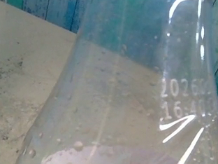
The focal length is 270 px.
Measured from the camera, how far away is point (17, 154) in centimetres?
31.7

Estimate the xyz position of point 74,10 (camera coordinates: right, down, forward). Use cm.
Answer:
(-9.2, -19.2, 75.6)

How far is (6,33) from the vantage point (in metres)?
0.58

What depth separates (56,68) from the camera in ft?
1.72

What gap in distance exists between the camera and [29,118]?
378 millimetres

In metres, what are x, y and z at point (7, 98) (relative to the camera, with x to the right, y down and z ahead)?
(-0.150, 0.025, 0.402)

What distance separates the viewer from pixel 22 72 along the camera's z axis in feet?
1.56

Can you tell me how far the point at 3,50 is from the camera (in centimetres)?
52.4

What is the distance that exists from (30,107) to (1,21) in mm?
318

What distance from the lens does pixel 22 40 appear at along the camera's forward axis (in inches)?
23.02

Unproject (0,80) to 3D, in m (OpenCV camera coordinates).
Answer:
(-0.172, -0.002, 0.435)

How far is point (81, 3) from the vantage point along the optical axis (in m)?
0.74

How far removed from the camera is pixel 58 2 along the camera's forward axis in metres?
0.76
